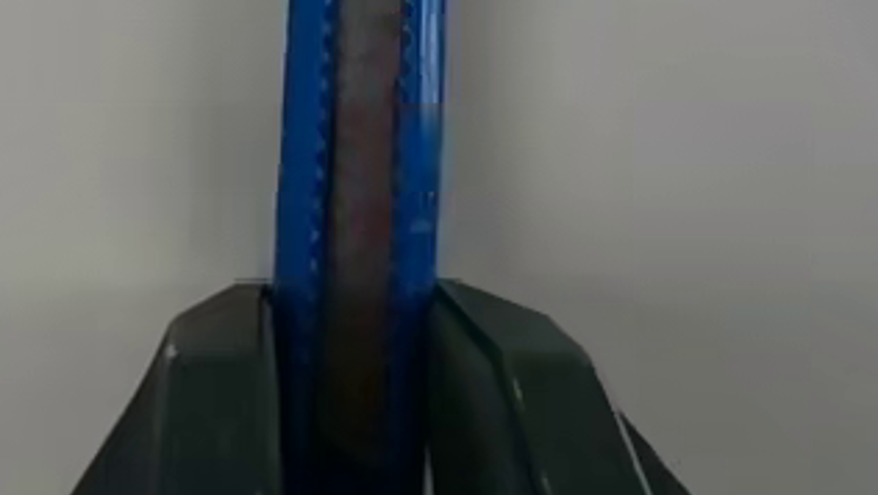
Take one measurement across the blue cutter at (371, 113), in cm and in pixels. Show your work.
Actual size ≈ 1.3 cm
Endpoints: (284, 109), (440, 117)
Size in pixels = √((440 − 284)² + (117 − 109)²) = 156 px
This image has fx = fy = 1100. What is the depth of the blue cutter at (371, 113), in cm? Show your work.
Distance from the camera = focal length × actual size ÷ size in pixels = 1100 × 1.3 ÷ 156 = 9.2 cm
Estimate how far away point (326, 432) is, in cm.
9.0
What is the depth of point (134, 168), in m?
0.110
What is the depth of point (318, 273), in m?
0.093
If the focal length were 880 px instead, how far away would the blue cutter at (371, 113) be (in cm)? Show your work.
Distance from the camera = focal length × actual size ÷ size in pixels = 880 × 1.3 ÷ 156 = 7.3 cm
